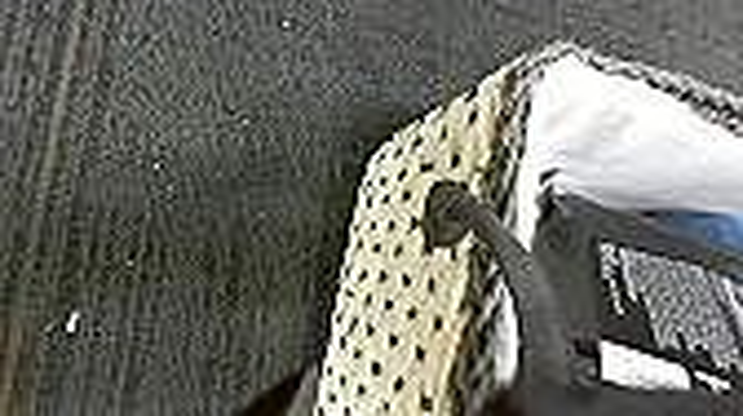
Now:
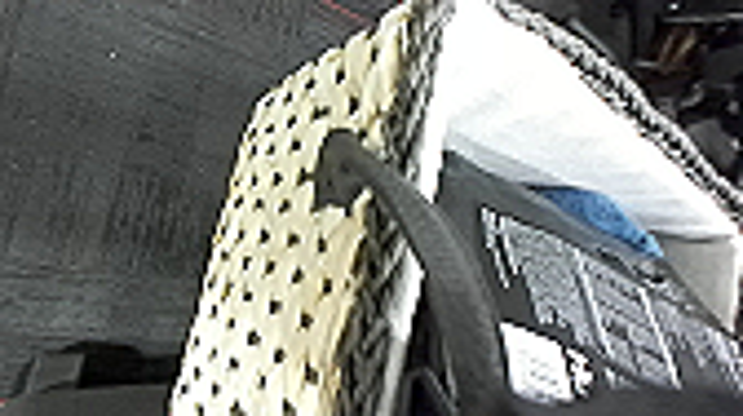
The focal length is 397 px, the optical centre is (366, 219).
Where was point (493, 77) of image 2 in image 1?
[593, 119]
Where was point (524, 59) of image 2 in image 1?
[622, 99]
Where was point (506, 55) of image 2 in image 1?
[604, 99]
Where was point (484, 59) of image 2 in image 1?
[582, 106]
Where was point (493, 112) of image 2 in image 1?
[596, 148]
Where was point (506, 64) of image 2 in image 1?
[605, 106]
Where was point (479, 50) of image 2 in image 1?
[577, 100]
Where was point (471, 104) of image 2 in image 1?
[573, 144]
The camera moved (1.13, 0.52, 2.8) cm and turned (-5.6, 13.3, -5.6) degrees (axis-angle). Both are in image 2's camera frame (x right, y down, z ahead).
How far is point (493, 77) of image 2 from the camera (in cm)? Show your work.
Same point in image 1: (593, 119)
Lens distortion: small
Corrected for the turn = (593, 119) rotated by (5.6, -13.3, 5.6) degrees = (497, 106)
Disparity in y = 106 - 77 = 29 px
Pixels from centre = 106 - 219 = -113 px
Depth = (focal length · move down - pixels from centre · move ahead) / disparity = (397 · 0.52 - (-113) · 2.8) / 29 = (206.44 - (-316.4)) / 29 = 522.84 / 29 = 18.0 cm
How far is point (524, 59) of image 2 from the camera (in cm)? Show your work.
Same point in image 1: (622, 99)
Lens distortion: small
Corrected for the turn = (622, 99) rotated by (5.6, -13.3, 5.6) degrees = (523, 91)
Disparity in y = 91 - 59 = 32 px
Pixels from centre = 91 - 219 = -128 px
Depth = (focal length · move down - pixels from centre · move ahead) / disparity = (397 · 0.52 - (-128) · 2.8) / 32 = (206.44 - (-358.4)) / 32 = 564.84 / 32 = 17.7 cm
